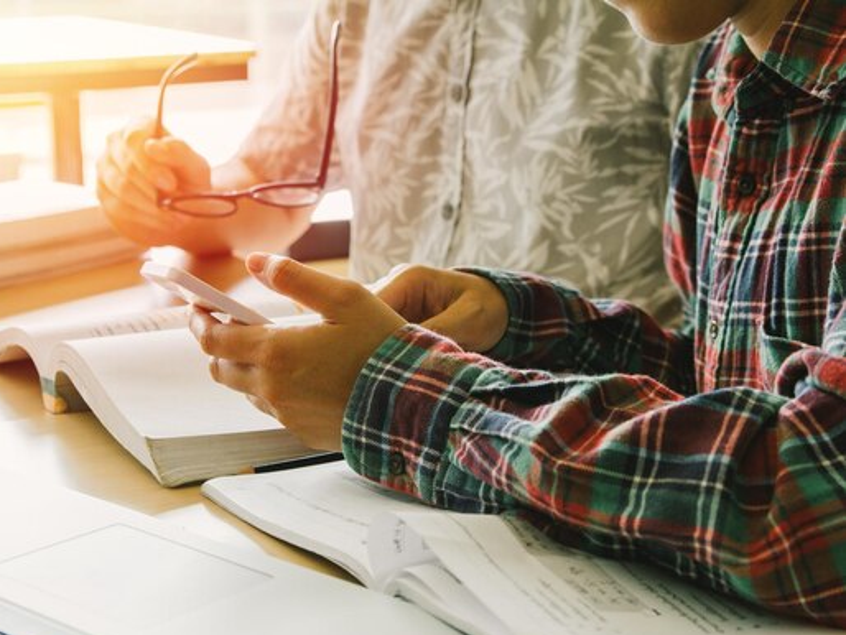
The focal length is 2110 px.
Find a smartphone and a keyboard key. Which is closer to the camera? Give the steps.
Smartphone: pixel (199, 293), depth: about 140.6 cm
Keyboard key: pixel (18, 625), depth: about 121.9 cm
Compare the depths: 121.9 < 140.6
Answer: keyboard key
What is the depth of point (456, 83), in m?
2.142
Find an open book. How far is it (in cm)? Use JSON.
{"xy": [144, 387], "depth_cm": 156.6}
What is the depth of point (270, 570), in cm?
129.2
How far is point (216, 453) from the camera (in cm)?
148.3
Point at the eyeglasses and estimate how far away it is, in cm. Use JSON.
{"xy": [264, 190], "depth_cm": 209.6}
